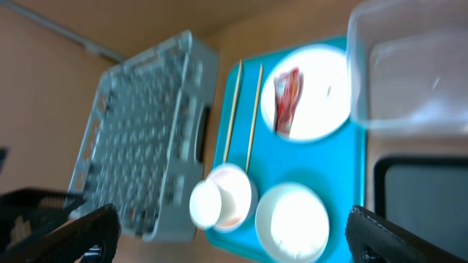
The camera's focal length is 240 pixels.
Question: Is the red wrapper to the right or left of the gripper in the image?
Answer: right

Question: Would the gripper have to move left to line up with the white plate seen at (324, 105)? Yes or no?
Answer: no

